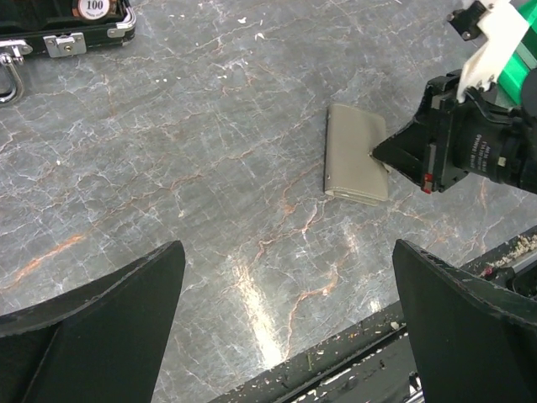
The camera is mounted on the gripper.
**Question:** Answer left or right: which side of the hand is the card holder at (353,164) on in the photo?
**Answer:** Right.

**Question:** In the wrist camera image, does the card holder at (353,164) need to be moved right or left to be at the open black chip case at (23,21)?
**Answer:** Left.

**Question:** In the image, does the open black chip case at (23,21) appear up or down from the card holder at (353,164)?
**Answer:** Up.

